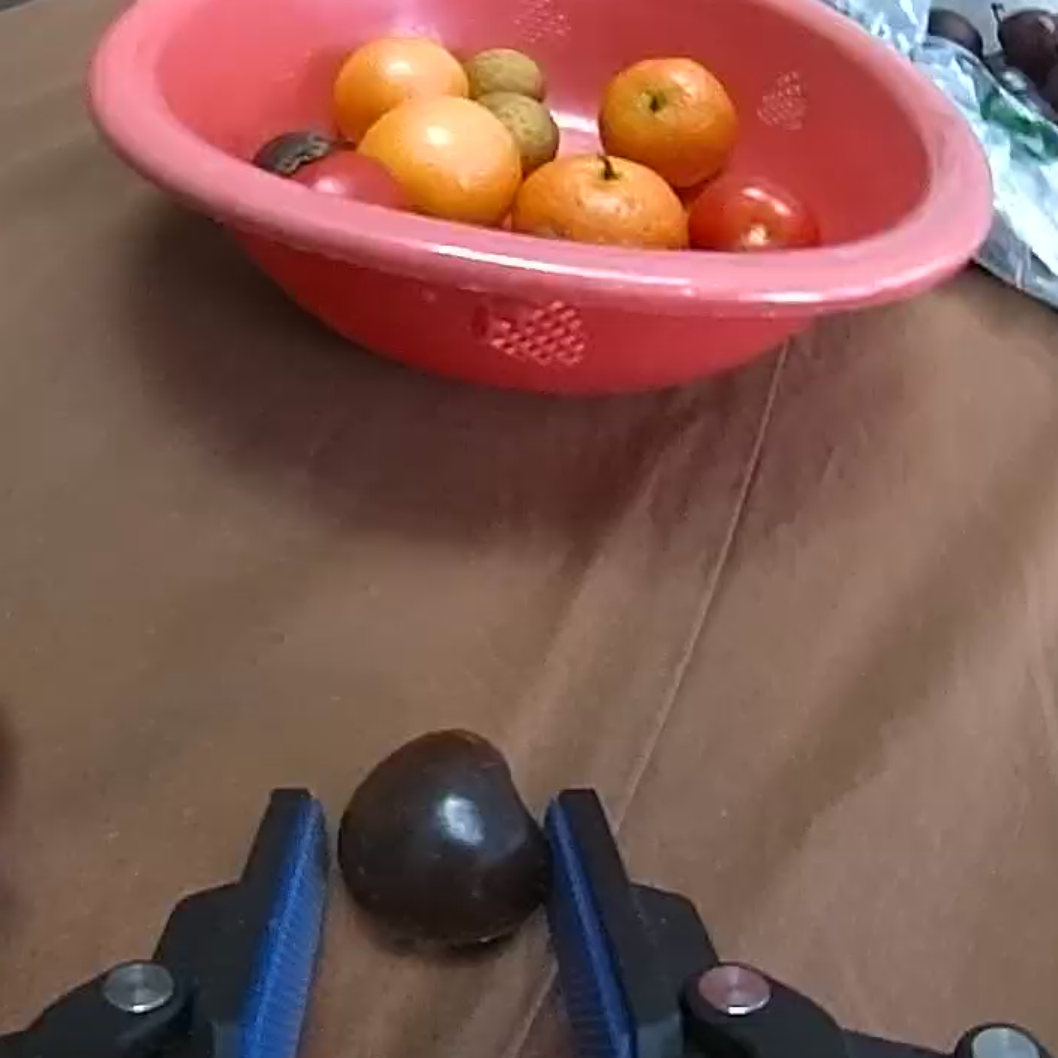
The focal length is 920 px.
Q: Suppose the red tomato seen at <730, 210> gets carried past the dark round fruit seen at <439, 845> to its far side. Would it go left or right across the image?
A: left
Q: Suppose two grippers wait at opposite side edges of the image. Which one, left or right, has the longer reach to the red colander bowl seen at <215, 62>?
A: right
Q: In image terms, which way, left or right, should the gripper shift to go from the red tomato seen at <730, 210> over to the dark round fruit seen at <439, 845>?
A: left
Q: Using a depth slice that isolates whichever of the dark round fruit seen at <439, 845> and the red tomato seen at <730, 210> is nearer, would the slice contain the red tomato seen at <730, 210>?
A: no
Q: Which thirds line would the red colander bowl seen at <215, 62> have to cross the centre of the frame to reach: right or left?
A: right
